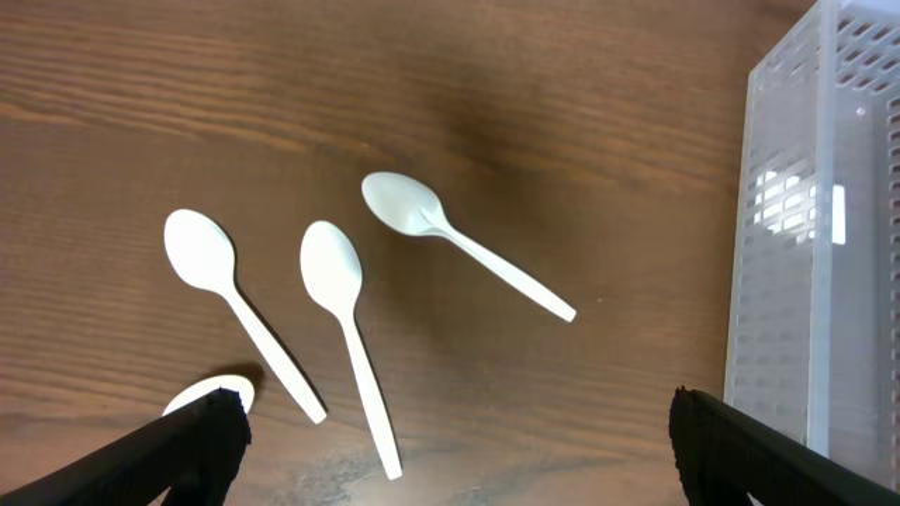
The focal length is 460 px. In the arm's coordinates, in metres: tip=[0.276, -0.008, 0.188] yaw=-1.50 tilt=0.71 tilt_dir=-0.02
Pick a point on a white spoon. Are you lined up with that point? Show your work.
White spoon: pixel (404, 203)
Where the gripper would land if it went straight down: (428, 386)
Error right in the image ≈ -0.018 m
Error up in the image ≈ 0.120 m
Image right, in the arm's axes = (cos(yaw), sin(yaw)) = (cos(-1.50), sin(-1.50)) = (0.071, -0.997)
Image up, in the arm's axes = (-sin(yaw), cos(yaw)) = (0.997, 0.071)
Move = error right * image right + error up * image up = -0.018 * (0.071, -0.997) + 0.120 * (0.997, 0.071) = (0.118, 0.026) m
Goal = tip + move = (0.276, -0.008) + (0.118, 0.026) = (0.394, 0.018) m
Distance to move = sqrt(0.118^2 + 0.026^2) = 0.121 m
Lined up (within 0.02 m)? 0.121 >= 0.02, so no
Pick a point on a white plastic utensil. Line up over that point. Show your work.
White plastic utensil: pixel (198, 245)
Where the gripper would land if it went straight down: (428, 386)
Error right in the image ≈ -0.151 m
Error up in the image ≈ 0.088 m
Image right, in the arm's axes = (cos(yaw), sin(yaw)) = (cos(-1.50), sin(-1.50)) = (0.071, -0.997)
Image up, in the arm's axes = (-sin(yaw), cos(yaw)) = (0.997, 0.071)
Move = error right * image right + error up * image up = -0.151 * (0.071, -0.997) + 0.088 * (0.997, 0.071) = (0.077, 0.157) m
Goal = tip + move = (0.276, -0.008) + (0.077, 0.157) = (0.353, 0.149) m
Distance to move = sqrt(0.077^2 + 0.157^2) = 0.175 m
Lined up to begin with (within 0.02 m)? 0.175 >= 0.02, so no
